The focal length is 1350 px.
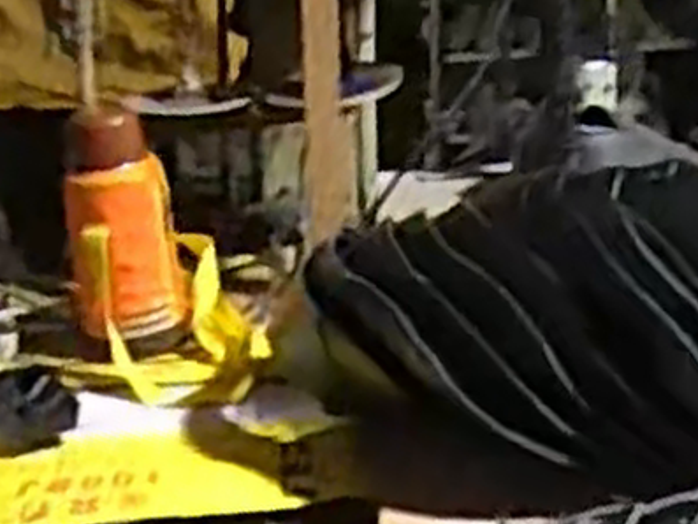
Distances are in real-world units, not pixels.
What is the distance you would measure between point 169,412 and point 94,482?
0.10m

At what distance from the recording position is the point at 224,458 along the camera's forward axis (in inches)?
38.25

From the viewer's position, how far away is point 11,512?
0.92 m

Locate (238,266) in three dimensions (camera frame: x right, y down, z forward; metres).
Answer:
(-0.102, 0.003, 1.241)

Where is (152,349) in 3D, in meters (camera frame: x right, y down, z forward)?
(-0.166, 0.073, 1.146)

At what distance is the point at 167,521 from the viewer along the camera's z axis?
0.91m

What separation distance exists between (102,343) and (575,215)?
0.41 metres

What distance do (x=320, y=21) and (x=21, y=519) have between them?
0.48 m

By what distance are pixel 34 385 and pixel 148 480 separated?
152 millimetres

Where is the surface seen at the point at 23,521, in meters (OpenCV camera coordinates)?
(-0.216, 0.171, 0.910)

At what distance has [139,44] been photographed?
2387mm

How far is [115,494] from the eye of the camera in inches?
36.79

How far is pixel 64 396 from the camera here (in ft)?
3.40

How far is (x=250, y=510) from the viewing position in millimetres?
904

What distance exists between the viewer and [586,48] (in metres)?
1.48

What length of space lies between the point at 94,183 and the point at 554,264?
1.392 ft

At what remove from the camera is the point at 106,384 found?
3.488ft
